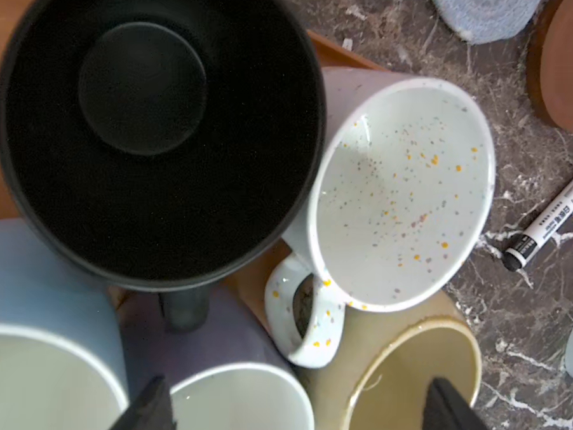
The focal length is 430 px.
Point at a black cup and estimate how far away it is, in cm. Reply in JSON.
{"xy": [160, 104], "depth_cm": 20.4}
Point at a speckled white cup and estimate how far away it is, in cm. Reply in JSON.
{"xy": [393, 215], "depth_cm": 22.3}
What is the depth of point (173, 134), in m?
0.209
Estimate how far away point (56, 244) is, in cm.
11.0
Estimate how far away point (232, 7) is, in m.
0.141
